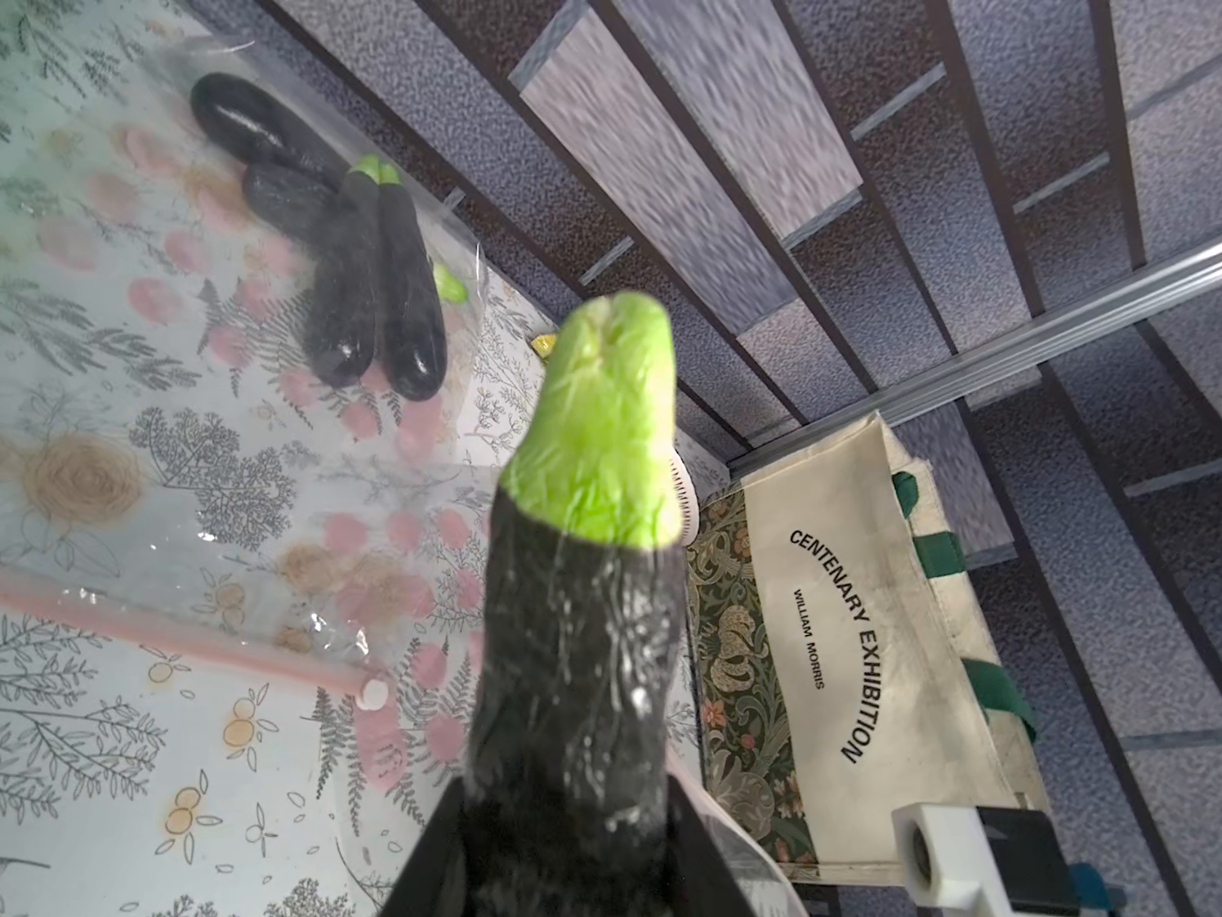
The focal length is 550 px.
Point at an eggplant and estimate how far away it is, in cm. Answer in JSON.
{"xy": [579, 663], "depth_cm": 6.9}
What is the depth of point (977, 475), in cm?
63.4
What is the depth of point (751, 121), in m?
0.472
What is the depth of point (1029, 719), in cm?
44.8
